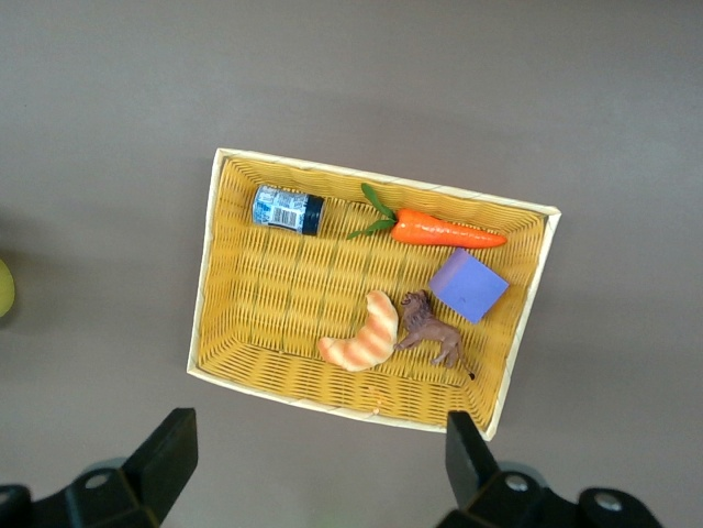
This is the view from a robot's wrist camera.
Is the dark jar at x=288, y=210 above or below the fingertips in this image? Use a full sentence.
The dark jar at x=288, y=210 appears above the fingertips in the image.
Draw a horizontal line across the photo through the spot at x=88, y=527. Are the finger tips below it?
No.
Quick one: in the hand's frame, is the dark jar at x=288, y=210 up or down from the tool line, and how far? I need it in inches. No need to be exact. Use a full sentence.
In the gripper frame, the vertical correction needed to align with the dark jar at x=288, y=210 is 3 in up.
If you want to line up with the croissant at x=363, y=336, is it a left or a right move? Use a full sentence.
From the hand's current position, the croissant at x=363, y=336 is to the right.
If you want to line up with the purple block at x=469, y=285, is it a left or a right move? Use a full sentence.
From the hand's current position, the purple block at x=469, y=285 is to the right.
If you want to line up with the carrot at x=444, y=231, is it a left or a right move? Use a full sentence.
From the hand's current position, the carrot at x=444, y=231 is to the right.
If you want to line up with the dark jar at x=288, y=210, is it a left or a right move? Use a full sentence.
From the hand's current position, the dark jar at x=288, y=210 is to the left.
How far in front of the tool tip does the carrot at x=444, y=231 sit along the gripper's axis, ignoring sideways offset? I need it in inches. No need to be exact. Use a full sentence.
To be level with the carrot at x=444, y=231, the gripper must still advance 12 in.
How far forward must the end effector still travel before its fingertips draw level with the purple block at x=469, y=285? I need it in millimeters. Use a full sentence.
The forward offset of the purple block at x=469, y=285 from the gripper's fingertips along the tool axis is 275 mm.
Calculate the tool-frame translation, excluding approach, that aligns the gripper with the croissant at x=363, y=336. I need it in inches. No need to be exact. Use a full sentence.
Aligning the claw with the croissant at x=363, y=336 in the gripper's own frame takes 1 in right and 2 in down.
